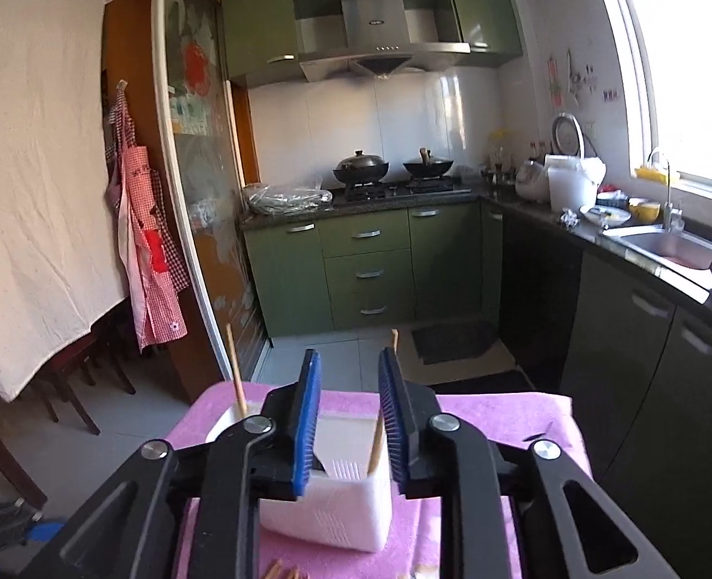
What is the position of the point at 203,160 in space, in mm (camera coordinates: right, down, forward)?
(-689, -583, 1340)

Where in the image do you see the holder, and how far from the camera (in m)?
(331, 499), 0.216 m

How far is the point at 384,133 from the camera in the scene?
79.38 inches

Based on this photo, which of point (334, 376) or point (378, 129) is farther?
point (378, 129)

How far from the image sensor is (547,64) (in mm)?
1370

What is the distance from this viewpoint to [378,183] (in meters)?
2.002

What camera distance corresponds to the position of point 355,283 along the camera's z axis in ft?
6.053

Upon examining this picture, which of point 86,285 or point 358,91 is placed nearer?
point 86,285

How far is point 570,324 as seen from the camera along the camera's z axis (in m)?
0.970

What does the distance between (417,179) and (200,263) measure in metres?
1.339

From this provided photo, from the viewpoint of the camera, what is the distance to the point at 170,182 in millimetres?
1038

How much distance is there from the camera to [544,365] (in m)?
1.184

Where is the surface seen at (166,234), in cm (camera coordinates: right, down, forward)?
(-71.8, -20.5, 112.5)

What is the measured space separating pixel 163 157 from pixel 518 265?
1.484 metres

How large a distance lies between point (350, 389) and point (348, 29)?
1.960m

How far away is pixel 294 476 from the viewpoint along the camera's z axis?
0.065m

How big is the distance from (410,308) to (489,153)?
47.82 inches

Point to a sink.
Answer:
(677, 247)

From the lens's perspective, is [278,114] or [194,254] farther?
[278,114]
